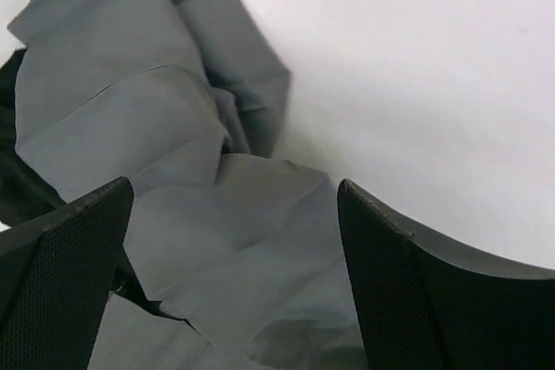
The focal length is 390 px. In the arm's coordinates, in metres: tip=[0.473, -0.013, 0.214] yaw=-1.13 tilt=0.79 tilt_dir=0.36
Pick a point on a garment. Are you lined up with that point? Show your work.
Garment: at (151, 82)
Spot straight below the gripper: (226, 150)
Error right in the image ~ -0.047 m
Error up in the image ~ 0.044 m
Image right, in the arm's axes = (cos(yaw), sin(yaw)) = (cos(-1.13), sin(-1.13)) = (0.427, -0.904)
Image up, in the arm's axes = (-sin(yaw), cos(yaw)) = (0.904, 0.427)
Move = error right * image right + error up * image up = -0.047 * (0.427, -0.904) + 0.044 * (0.904, 0.427) = (0.020, 0.061) m
Goal = tip + move = (0.473, -0.013) + (0.020, 0.061) = (0.493, 0.048) m
Length of the move = sqrt(0.020**2 + 0.061**2) = 0.064 m
Lined up (within 0.02 m)? 0.064 >= 0.02, so no
